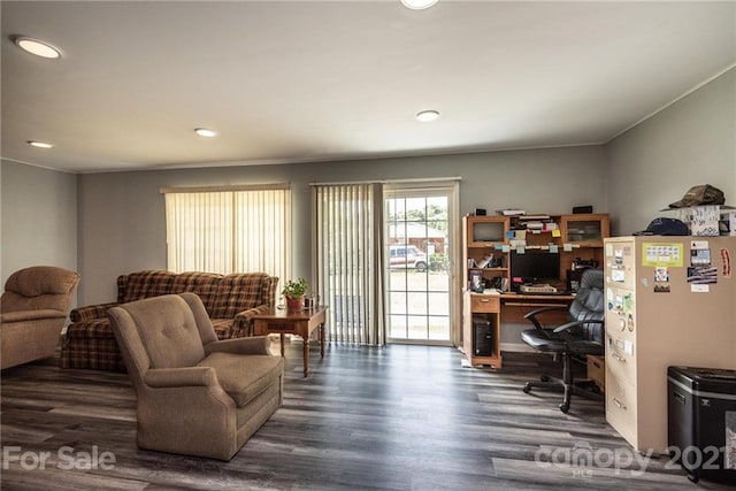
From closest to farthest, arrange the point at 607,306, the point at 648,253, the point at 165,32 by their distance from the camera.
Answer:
1. the point at 165,32
2. the point at 648,253
3. the point at 607,306

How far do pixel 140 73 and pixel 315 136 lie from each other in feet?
5.29

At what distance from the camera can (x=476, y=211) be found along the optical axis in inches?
155

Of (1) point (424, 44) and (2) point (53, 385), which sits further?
(2) point (53, 385)

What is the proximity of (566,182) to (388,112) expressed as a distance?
2528mm

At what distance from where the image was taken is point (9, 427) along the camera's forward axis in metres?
2.39

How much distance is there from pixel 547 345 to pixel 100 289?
6175mm

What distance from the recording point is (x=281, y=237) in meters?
4.52

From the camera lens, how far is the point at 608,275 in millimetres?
2434

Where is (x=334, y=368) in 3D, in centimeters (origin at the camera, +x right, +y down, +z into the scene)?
(-37, 135, 352)

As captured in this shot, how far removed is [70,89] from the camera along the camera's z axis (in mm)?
2369

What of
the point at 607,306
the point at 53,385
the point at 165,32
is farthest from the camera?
the point at 53,385

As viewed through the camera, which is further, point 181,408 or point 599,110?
point 599,110

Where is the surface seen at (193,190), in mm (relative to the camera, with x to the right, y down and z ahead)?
(-2544, -806, 4695)

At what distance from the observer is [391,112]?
2.84 meters

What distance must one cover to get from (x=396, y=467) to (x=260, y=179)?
12.8ft

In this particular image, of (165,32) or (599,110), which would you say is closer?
(165,32)

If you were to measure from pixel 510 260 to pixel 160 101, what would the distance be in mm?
3794

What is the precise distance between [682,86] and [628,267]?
1490 mm

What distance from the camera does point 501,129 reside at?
3.30 m

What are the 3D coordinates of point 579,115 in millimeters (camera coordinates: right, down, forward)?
(1947, -1199, 2967)

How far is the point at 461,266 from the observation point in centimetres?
414

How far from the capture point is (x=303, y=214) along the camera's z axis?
14.9 ft
